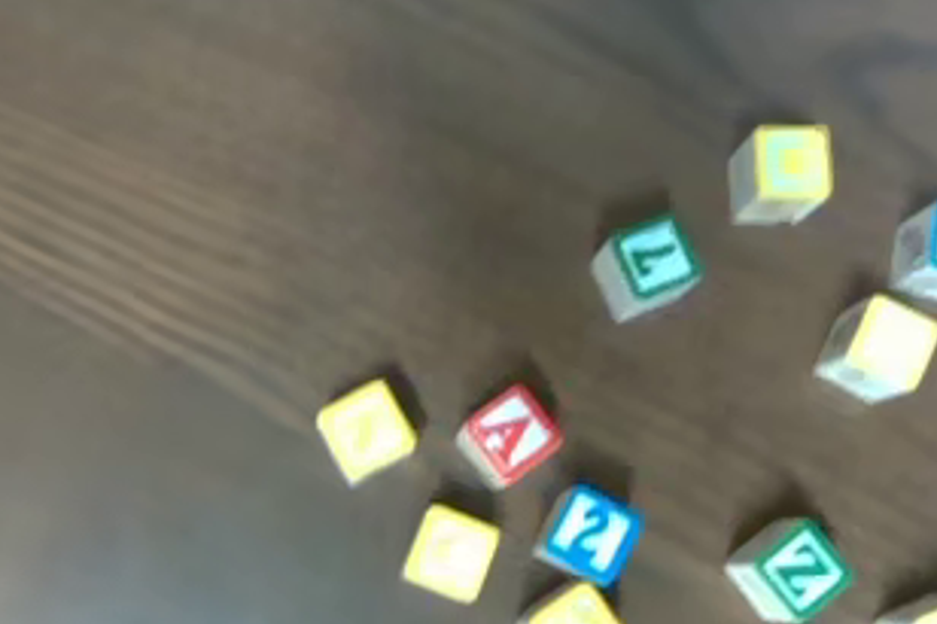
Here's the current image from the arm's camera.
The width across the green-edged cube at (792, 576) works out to 3.7 centimetres.
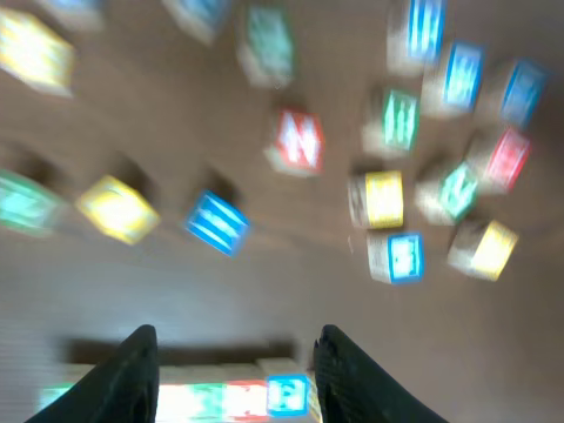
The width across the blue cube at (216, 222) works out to 4.2 centimetres.
